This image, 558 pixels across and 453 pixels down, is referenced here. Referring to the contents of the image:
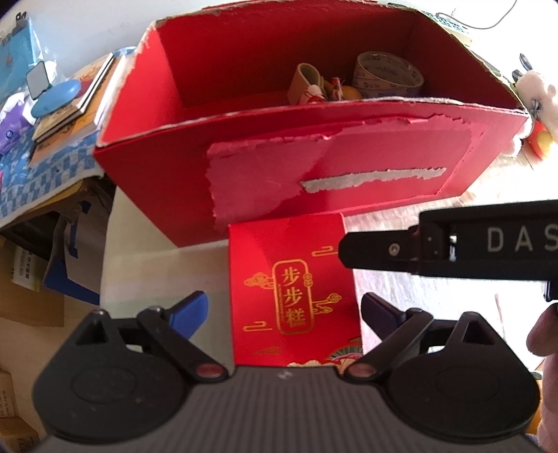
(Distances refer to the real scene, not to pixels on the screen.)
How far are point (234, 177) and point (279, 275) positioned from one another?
68 mm

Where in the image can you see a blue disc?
(57, 99)

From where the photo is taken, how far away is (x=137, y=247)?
22.4cm

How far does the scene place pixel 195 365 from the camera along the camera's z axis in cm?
6.1

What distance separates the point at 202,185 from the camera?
0.454ft

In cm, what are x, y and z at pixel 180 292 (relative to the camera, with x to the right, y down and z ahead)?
(-9.3, 5.3, 20.6)

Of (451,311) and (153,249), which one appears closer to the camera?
(451,311)

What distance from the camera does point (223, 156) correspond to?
4.77 inches

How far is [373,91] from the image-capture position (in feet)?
0.781

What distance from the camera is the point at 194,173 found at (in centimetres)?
12.7

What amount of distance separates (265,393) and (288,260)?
0.119 metres

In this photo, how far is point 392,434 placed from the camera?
0.037 metres

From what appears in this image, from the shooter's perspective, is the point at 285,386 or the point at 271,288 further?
the point at 271,288

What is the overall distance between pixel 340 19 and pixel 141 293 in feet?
1.165

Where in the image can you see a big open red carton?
(314, 157)

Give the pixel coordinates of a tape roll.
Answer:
[387, 75]

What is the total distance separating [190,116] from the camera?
0.277 metres

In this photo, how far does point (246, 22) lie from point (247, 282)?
0.251m

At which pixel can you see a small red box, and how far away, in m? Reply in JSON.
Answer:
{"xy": [293, 279], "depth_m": 0.164}

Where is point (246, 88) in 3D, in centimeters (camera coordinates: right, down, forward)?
(-5.1, -17.4, 28.3)

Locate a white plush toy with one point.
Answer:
(537, 94)

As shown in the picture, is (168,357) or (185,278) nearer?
(168,357)
